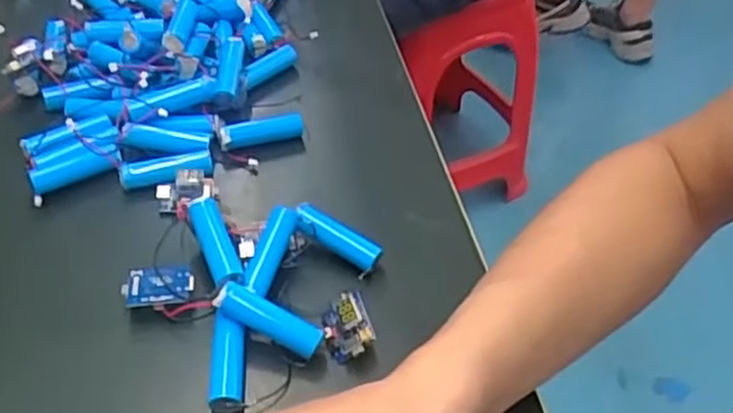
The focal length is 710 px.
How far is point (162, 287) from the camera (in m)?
0.336
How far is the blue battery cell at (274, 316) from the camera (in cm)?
32.3
